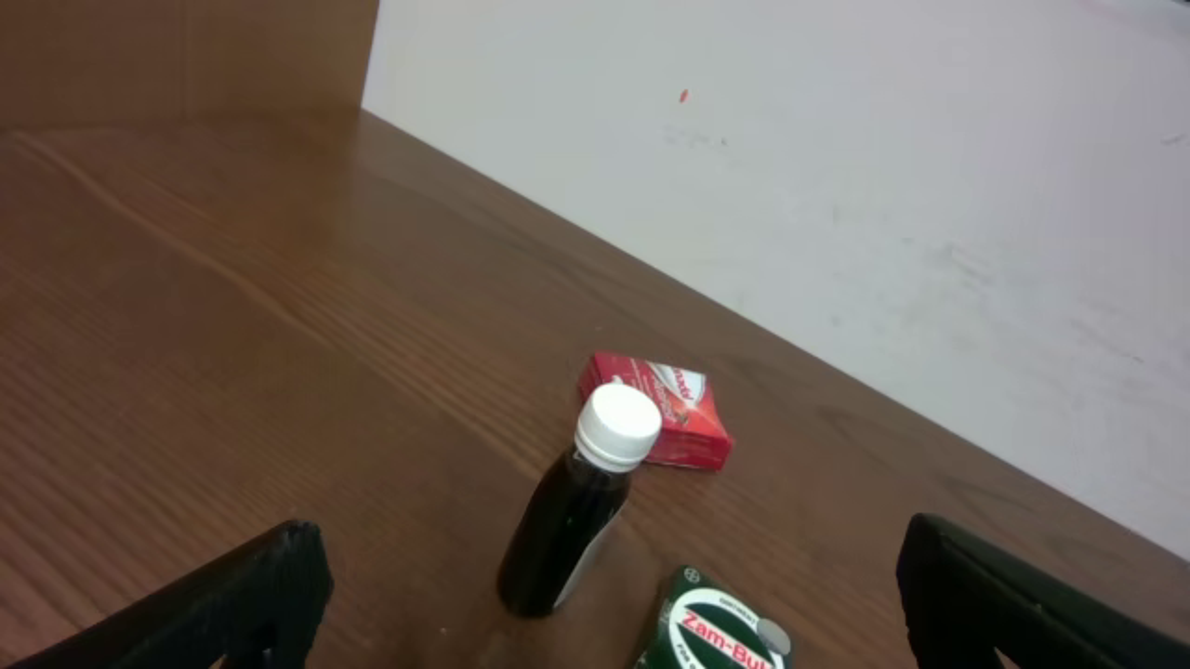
**Question:** Edge to edge, how wide is the white cap?
A) 1.1 in B) 0.5 in C) 0.7 in
**Answer:** A

**Question:** Estimate how far from the lens the red box at <696, 443> is.
A) 64.1 in B) 14.8 in C) 30.8 in
**Answer:** B

**Question:** Which one is farther, camera-wise: the green Zam-Buk box at <713, 634> or the white cap?
A) the green Zam-Buk box B) the white cap
**Answer:** A

**Question:** 0.8 in: is the dark bottle wider than that?
A) Yes B) No
**Answer:** A

**Question:** Could you tell me how far apart the green Zam-Buk box at <713, 634> and the white cap at <618, 430> really are?
A) 4.6 in B) 9.6 in
**Answer:** A

